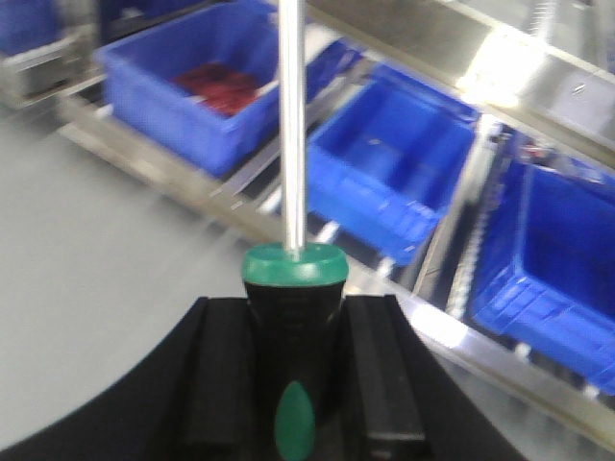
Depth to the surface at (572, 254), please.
122.8 cm
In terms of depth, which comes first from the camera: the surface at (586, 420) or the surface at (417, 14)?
The surface at (417, 14)
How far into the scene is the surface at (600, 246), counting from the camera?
122.6 cm
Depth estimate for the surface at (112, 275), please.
102.5 cm
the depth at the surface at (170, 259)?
106.5 cm
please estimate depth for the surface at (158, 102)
102.8 cm
